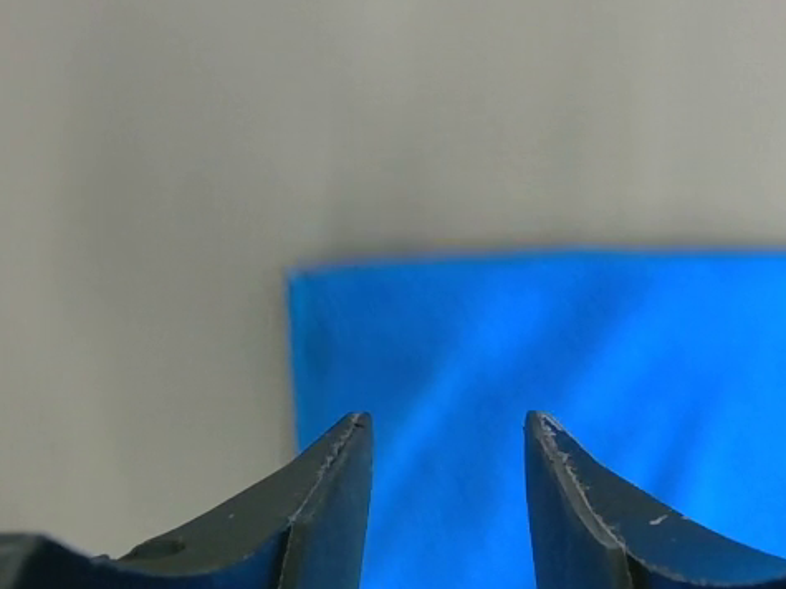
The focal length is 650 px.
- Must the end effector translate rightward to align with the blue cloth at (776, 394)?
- Yes.
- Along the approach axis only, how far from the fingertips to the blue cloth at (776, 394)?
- 0.054 m.
